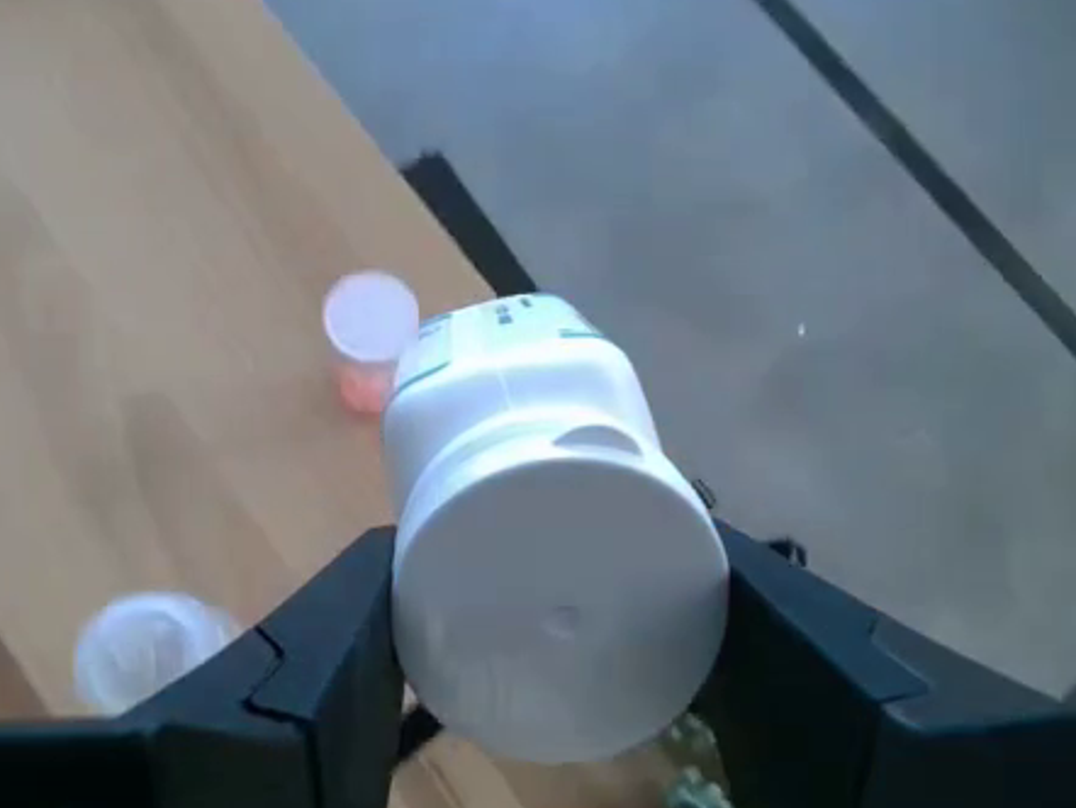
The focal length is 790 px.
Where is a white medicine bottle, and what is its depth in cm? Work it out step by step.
Location: (546, 509)
Edges: (398, 537), (712, 520)
Apparent size = √((712 - 398)² + (537 - 520)²) = 314 px
True size ≈ 3.4 cm
Depth = focal length · true size / apparent size = 790 · 3.4 / 314 = 8.6 cm
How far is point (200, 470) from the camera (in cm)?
26.0
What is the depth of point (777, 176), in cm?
151.2
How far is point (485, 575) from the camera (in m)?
0.09
